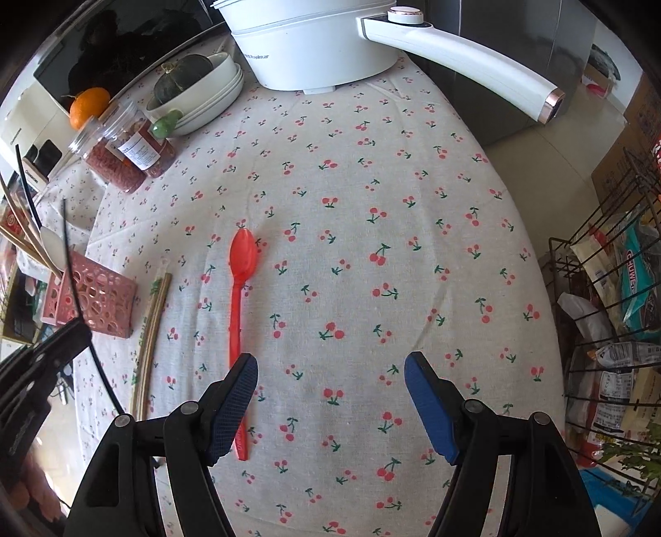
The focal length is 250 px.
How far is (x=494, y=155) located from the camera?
52.5 centimetres

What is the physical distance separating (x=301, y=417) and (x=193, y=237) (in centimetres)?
19.9

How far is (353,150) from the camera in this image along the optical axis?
0.724 ft

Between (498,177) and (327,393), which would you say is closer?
(327,393)

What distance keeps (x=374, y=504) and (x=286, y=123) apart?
379 millimetres

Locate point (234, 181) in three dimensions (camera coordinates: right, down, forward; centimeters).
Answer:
(-10.3, -11.5, 23.8)

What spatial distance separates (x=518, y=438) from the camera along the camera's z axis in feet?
0.193

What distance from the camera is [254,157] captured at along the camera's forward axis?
0.244 m

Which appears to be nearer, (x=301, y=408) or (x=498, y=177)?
(x=301, y=408)

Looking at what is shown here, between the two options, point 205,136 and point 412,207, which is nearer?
point 412,207

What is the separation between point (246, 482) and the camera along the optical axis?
0.152m

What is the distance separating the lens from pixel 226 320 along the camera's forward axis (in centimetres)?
19.5

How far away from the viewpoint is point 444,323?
16.2 cm

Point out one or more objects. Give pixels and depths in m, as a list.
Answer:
- red spoon [235,303]: 0.191 m

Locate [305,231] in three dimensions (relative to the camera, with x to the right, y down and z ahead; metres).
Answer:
(-0.022, -0.048, 0.204)

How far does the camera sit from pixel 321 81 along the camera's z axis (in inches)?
9.29

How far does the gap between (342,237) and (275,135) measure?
16.4cm
